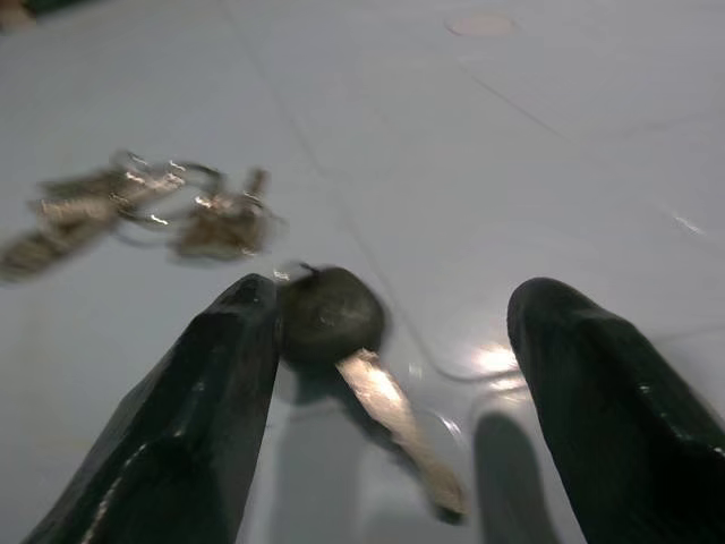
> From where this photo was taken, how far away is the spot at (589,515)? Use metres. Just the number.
0.074
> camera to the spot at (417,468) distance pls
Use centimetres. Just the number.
10.6
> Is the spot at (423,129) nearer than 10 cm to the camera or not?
no
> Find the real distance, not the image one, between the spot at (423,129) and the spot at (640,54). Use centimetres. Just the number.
15.3
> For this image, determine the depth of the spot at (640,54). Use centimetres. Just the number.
26.8
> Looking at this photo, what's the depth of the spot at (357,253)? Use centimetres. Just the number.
15.9
